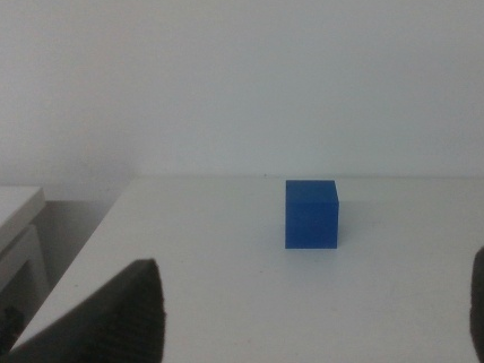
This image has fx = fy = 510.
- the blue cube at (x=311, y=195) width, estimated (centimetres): 4.8
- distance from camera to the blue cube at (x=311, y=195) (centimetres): 49.0
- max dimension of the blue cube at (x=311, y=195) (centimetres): 6.8
